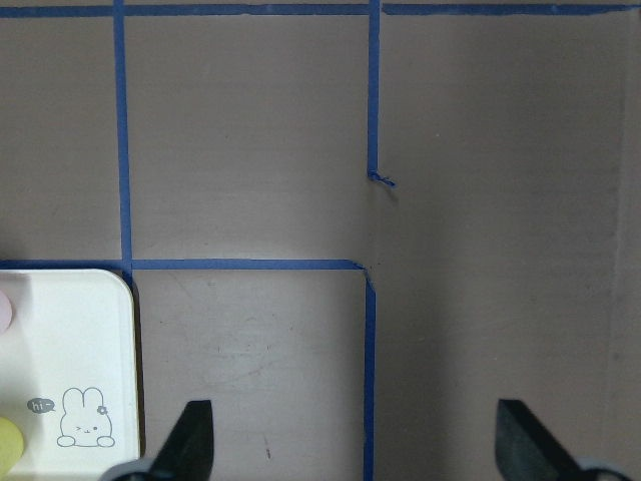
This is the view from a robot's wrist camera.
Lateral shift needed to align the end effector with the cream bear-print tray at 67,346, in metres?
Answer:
Left by 0.268 metres.
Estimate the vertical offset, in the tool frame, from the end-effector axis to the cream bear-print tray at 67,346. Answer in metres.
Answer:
Down by 0.078 metres.
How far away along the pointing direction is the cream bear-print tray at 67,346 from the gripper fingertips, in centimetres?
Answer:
About 29.7 centimetres.
